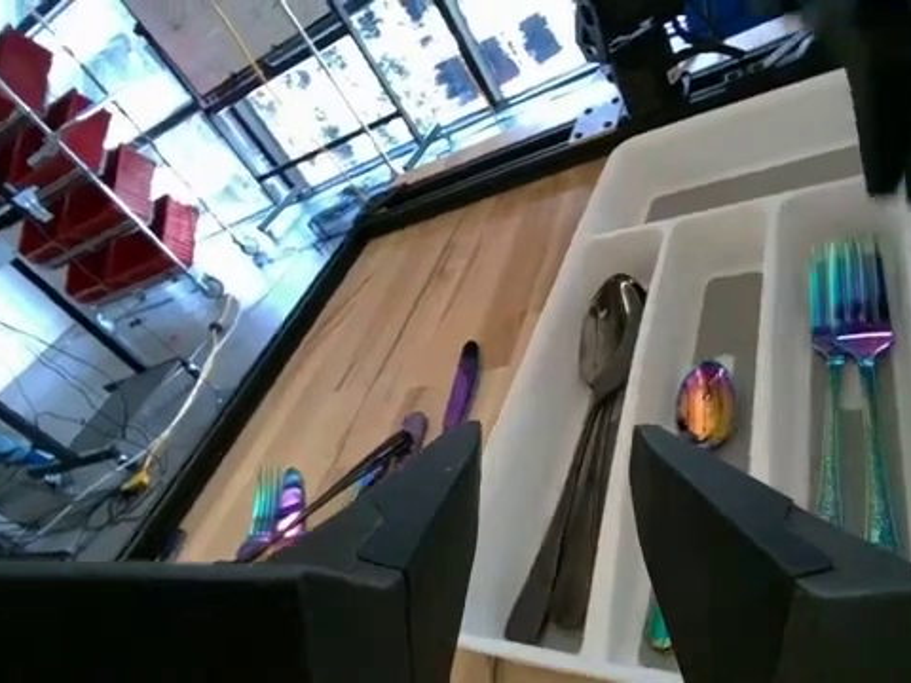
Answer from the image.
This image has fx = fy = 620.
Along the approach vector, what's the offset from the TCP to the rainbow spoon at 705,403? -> Approximately 16.7 cm
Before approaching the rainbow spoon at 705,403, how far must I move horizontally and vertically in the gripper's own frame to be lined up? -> Right 8.5 cm; down 6.8 cm
